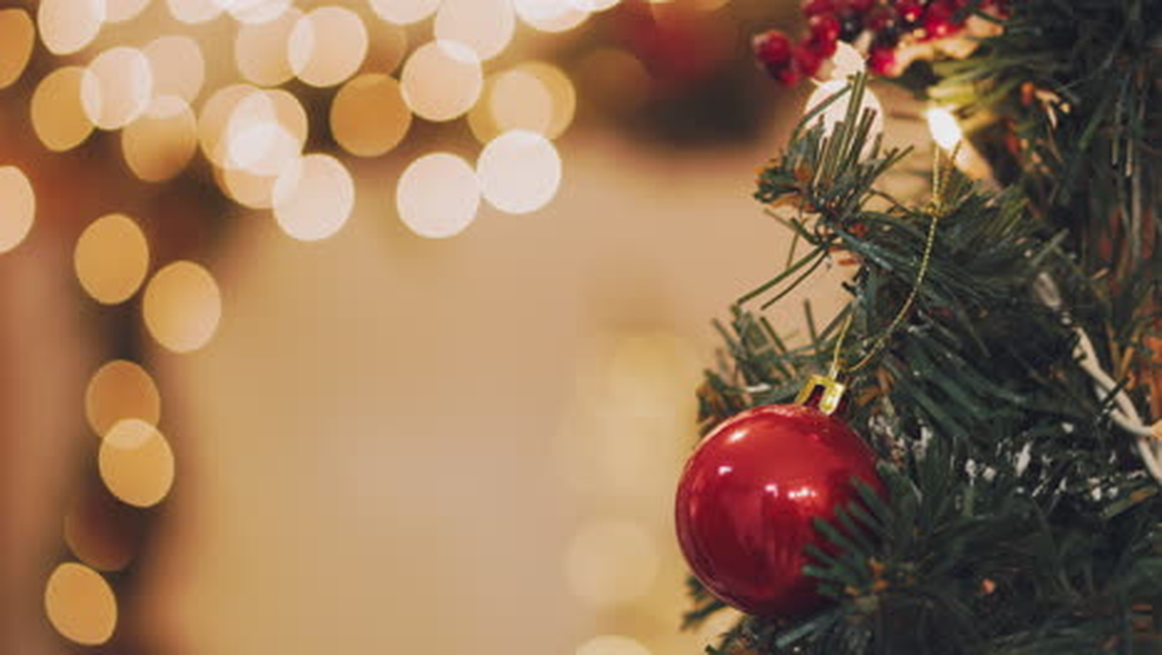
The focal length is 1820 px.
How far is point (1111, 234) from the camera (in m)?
0.58
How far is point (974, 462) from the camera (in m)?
0.53
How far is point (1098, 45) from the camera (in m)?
0.56
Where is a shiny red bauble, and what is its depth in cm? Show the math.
Location: (768, 504)
Edges: (723, 599), (813, 408)
Apparent size = √((813 - 723)² + (599 - 408)²) = 211 px
True size ≈ 5.8 cm
Depth = focal length × true size / apparent size = 1820 × 5.8 / 211 = 50.0 cm
